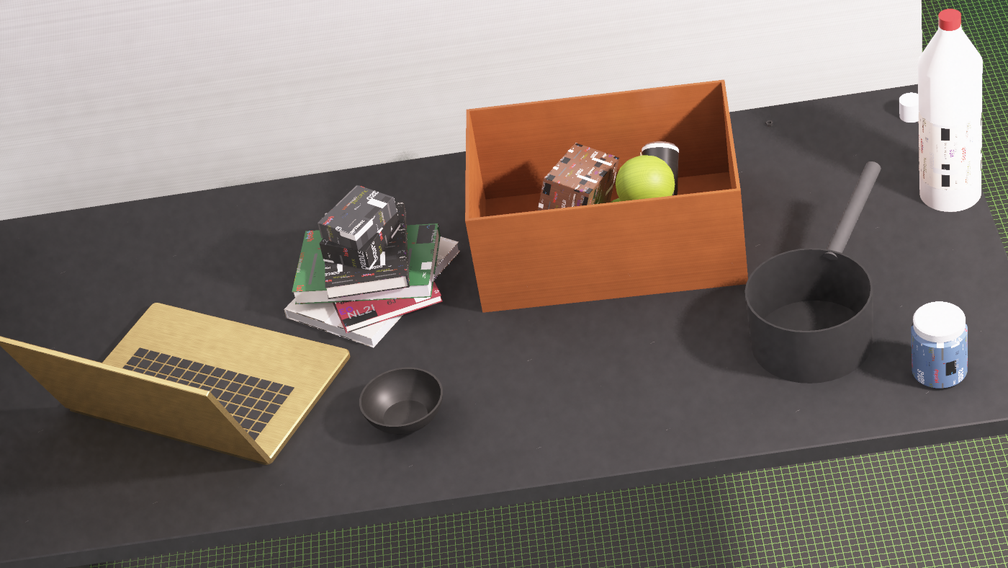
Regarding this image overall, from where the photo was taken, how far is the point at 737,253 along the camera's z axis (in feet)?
10.002

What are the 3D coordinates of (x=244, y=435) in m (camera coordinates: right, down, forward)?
(-0.341, 0.198, 2.861)

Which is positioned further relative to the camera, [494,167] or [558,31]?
[558,31]

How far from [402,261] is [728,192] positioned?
0.478m

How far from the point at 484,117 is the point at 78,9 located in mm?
702

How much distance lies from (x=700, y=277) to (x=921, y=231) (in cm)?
32.9

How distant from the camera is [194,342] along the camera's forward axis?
3135 millimetres

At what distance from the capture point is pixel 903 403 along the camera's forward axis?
2866mm

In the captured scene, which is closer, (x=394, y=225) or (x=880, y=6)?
(x=394, y=225)

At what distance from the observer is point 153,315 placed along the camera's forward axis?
3.193 meters

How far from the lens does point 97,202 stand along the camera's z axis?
12.060 feet

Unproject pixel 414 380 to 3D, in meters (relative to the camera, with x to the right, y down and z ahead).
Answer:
(-0.123, 0.132, 2.992)

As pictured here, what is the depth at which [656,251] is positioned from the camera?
9.992 feet

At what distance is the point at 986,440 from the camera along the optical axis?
3823mm

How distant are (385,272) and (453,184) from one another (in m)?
0.307

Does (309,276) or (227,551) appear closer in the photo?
(309,276)

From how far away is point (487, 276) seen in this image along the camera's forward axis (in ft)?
10.080
